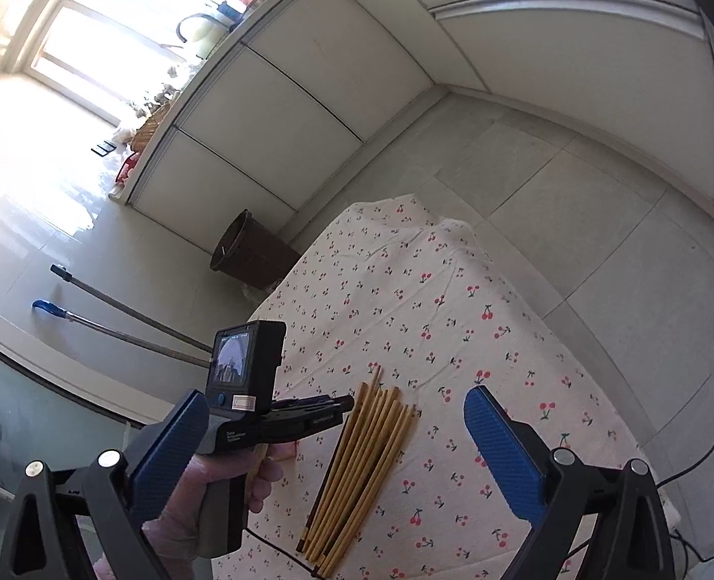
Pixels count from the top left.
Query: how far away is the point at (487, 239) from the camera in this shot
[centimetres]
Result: 67.4 cm
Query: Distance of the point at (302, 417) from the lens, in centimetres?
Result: 23.3 cm
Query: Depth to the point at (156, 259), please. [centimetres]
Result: 101.7 cm
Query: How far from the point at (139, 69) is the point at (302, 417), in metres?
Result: 1.995 m
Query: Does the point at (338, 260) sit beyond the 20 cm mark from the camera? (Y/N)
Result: Y
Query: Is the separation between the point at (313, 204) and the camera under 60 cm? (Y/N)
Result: N
